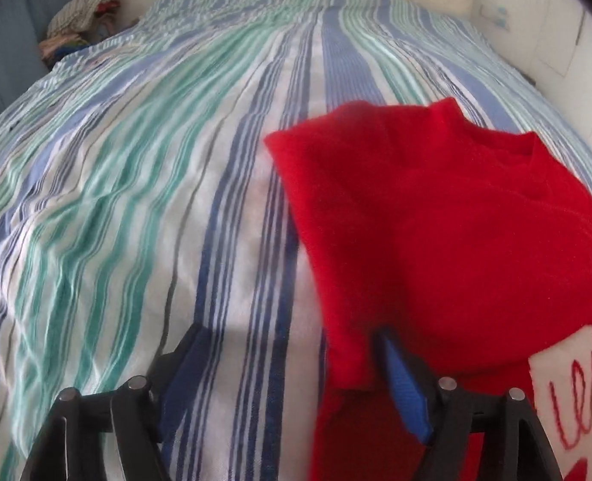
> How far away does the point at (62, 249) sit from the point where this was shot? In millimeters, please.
roughly 110 mm
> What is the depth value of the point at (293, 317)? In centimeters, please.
roughly 10.8 cm
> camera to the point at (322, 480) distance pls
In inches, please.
roughly 2.7 in
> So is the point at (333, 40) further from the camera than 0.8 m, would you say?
no
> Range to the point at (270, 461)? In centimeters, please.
roughly 7.3 cm
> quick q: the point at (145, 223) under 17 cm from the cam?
yes
